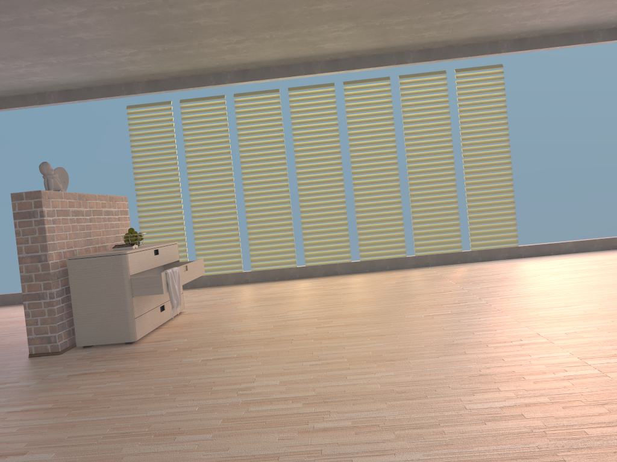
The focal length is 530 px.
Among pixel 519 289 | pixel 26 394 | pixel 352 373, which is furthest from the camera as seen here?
pixel 519 289

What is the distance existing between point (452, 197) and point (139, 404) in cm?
466

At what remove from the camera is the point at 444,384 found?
2164mm

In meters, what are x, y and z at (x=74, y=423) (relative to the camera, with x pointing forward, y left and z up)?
(2.13, 0.93, -0.77)

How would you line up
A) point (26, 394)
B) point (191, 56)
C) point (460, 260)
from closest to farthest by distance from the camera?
point (26, 394) → point (191, 56) → point (460, 260)

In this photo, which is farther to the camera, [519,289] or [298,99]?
[298,99]

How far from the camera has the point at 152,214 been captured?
20.7 ft

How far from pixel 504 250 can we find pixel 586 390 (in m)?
4.34

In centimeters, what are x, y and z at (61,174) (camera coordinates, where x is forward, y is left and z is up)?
(377, 174, 40)

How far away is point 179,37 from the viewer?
193 inches

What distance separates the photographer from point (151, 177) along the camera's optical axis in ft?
20.6

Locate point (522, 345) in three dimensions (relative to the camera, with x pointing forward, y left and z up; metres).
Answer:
(2.60, -1.04, -0.56)

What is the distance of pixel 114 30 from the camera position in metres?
4.57

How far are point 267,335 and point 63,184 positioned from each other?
182 centimetres

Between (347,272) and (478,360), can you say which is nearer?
(478,360)

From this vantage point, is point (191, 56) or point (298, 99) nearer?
point (191, 56)

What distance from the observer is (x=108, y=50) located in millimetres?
5071

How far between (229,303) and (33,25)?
2.82 metres

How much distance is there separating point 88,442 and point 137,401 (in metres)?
0.41

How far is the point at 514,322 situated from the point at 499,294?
0.96 m

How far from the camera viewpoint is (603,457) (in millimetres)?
1457

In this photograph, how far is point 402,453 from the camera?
1593 millimetres

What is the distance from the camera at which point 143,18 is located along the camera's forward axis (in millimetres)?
4390
